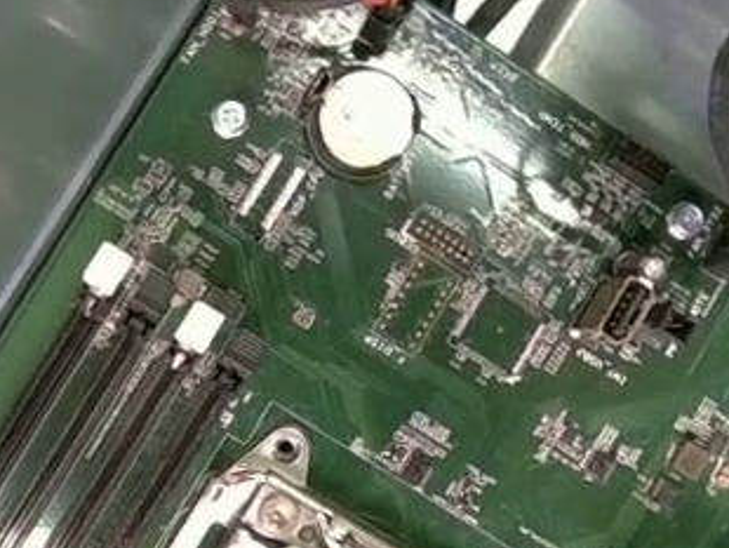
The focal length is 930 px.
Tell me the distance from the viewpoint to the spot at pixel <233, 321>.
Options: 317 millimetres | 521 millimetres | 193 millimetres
193 millimetres
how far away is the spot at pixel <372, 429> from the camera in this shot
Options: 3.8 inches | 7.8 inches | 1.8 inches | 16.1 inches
7.8 inches
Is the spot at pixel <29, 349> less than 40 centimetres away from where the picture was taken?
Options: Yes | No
Yes
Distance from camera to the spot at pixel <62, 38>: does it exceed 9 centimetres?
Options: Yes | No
Yes
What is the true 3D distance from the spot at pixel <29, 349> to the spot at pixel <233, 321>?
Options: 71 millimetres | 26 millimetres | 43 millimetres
43 millimetres
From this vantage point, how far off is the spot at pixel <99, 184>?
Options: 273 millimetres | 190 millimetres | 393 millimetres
190 millimetres
